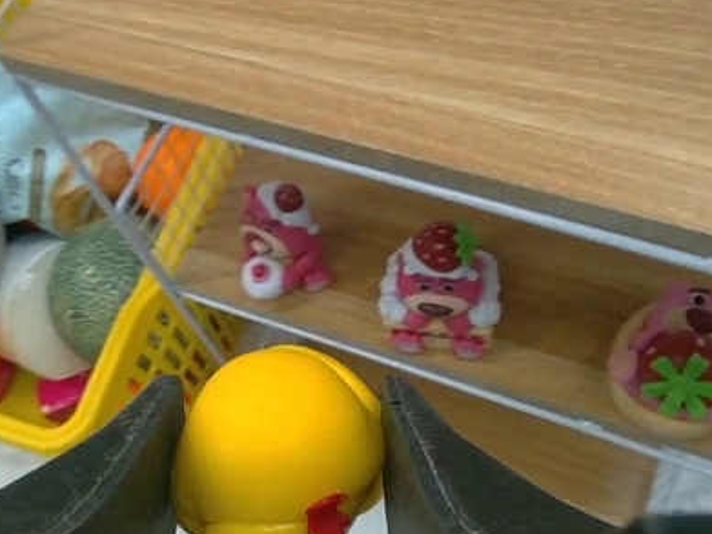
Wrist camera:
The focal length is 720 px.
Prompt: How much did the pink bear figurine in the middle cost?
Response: I can't tell its price from the photo.

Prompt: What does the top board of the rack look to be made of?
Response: Wood, or a wood-look material.

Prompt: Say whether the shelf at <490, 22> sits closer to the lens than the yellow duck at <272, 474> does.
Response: no

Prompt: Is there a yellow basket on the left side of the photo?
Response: Yes, a yellow basket holding several items is on the left.

